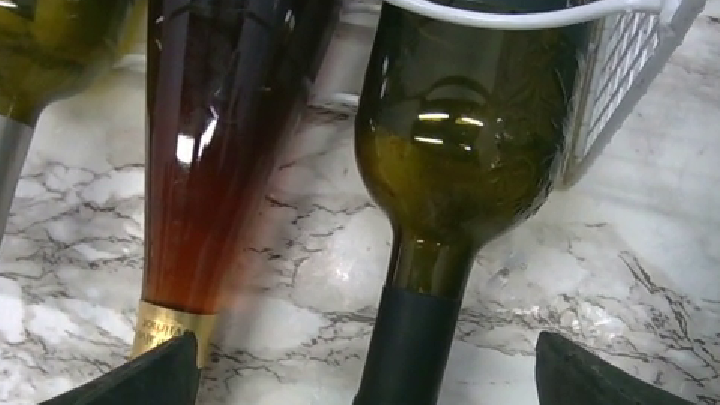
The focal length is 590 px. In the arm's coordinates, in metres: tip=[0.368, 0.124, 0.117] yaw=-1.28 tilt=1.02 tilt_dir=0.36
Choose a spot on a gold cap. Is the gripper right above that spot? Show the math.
Gold cap: at (161, 324)
Spot straight below the gripper: (386, 351)
Offset right in the image ≈ -0.086 m
Offset up in the image ≈ 0.011 m
Image right, in the arm's axes = (cos(yaw), sin(yaw)) = (cos(-1.28), sin(-1.28)) = (0.287, -0.958)
Image up, in the arm's axes = (-sin(yaw), cos(yaw)) = (0.958, 0.287)
Move = offset right × image right + offset up × image up = -0.086 × (0.287, -0.958) + 0.011 × (0.958, 0.287) = (-0.014, 0.086) m
Goal = tip + move = (0.368, 0.124) + (-0.014, 0.086) = (0.354, 0.210) m
Length of the move = √((-0.014)² + 0.086²) = 0.087 m
Lined up (within 0.02 m)? 0.087 ≥ 0.02, so no
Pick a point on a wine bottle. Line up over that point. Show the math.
Wine bottle: at (24, 17)
Spot straight below the gripper: (386, 351)
Offset right in the image ≈ -0.131 m
Offset up in the image ≈ 0.124 m
Image right, in the arm's axes = (cos(yaw), sin(yaw)) = (cos(-1.28), sin(-1.28)) = (0.287, -0.958)
Image up, in the arm's axes = (-sin(yaw), cos(yaw)) = (0.958, 0.287)
Move = offset right × image right + offset up × image up = -0.131 × (0.287, -0.958) + 0.124 × (0.958, 0.287) = (0.081, 0.161) m
Goal = tip + move = (0.368, 0.124) + (0.081, 0.161) = (0.449, 0.285) m
Length of the move = √(0.081² + 0.161²) = 0.180 m
Lined up before moving (within 0.02 m)? 0.180 ≥ 0.02, so no
